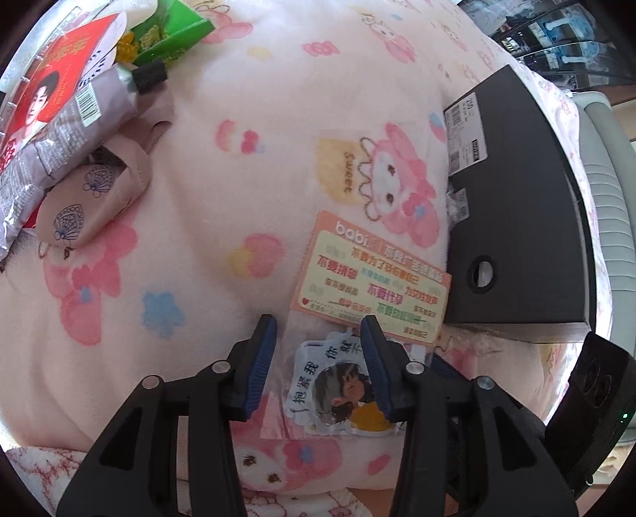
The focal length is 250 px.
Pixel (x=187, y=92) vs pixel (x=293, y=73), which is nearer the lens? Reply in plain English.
pixel (x=187, y=92)

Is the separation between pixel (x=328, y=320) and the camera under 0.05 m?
no

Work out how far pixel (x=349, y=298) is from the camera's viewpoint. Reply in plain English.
Approximately 0.128 m.

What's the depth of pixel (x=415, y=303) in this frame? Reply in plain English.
Approximately 0.147 m.

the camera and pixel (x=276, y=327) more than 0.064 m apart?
yes

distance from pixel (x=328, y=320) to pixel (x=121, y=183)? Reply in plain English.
Roughly 0.118 m in a straight line.

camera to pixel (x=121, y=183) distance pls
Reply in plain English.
Close to 0.075 m.

